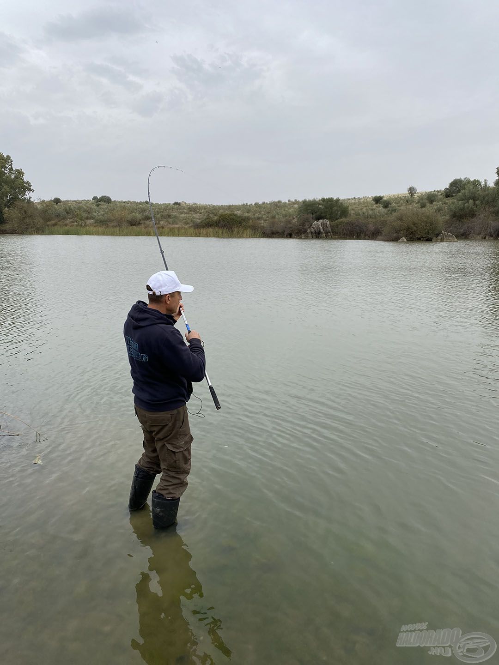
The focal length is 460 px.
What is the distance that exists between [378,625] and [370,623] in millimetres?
43

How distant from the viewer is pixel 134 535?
11.5 feet

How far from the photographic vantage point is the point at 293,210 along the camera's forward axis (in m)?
62.0

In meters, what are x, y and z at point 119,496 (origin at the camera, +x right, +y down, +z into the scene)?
(-1.14, 1.43, 4.00)

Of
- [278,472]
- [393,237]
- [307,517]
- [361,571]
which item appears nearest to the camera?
[361,571]

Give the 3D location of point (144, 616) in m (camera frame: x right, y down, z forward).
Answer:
(-0.64, 1.72, 2.77)

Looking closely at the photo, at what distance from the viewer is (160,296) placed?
10.8 feet

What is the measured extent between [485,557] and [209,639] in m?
2.05

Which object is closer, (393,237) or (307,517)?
(307,517)

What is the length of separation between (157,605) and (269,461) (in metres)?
1.94

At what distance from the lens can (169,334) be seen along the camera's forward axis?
314cm

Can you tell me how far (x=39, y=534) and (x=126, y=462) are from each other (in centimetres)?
117

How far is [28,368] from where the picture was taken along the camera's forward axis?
7.12 m

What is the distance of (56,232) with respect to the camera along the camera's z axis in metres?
47.1

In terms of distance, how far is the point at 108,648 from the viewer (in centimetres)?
256

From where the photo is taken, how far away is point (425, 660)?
255 centimetres

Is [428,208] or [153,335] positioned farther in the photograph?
[428,208]

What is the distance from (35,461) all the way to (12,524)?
1018 mm

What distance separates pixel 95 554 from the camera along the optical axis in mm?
3273

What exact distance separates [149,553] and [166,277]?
199cm

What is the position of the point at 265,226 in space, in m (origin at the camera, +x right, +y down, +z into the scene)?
(1.70, -11.32, 48.88)

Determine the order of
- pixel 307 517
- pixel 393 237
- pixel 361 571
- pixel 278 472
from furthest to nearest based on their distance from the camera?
1. pixel 393 237
2. pixel 278 472
3. pixel 307 517
4. pixel 361 571

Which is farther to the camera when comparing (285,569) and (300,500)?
(300,500)
